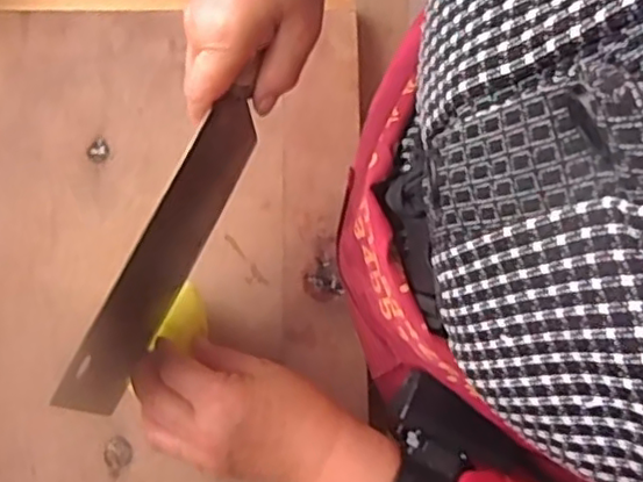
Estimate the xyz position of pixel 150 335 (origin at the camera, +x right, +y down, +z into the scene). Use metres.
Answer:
(-0.103, 0.056, 0.434)

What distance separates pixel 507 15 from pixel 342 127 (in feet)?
0.982

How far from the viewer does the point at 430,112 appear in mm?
288

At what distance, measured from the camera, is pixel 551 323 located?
236 mm

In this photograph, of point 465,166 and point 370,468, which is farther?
point 370,468

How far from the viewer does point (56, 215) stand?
1.653 ft

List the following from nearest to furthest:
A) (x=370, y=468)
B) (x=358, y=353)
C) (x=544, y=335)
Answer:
(x=544, y=335), (x=370, y=468), (x=358, y=353)

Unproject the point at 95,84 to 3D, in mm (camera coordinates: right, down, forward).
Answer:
(-163, -113, 520)

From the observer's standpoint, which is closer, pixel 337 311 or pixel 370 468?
pixel 370 468

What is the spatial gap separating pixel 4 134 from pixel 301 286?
23.8cm

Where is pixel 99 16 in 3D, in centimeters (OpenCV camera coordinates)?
(-16.7, -16.8, 53.8)

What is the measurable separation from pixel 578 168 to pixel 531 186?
0.018 m

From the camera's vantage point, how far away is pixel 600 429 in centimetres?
23.5

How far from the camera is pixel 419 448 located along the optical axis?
40.6 cm

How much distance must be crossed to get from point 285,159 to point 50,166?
0.550 feet

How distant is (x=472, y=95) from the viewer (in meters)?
0.251

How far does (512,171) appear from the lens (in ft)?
0.766

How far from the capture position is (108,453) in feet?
1.542

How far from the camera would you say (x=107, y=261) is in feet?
1.605

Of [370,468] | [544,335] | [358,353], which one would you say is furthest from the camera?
[358,353]

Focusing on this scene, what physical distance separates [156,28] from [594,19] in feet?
1.328

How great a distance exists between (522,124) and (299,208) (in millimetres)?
299
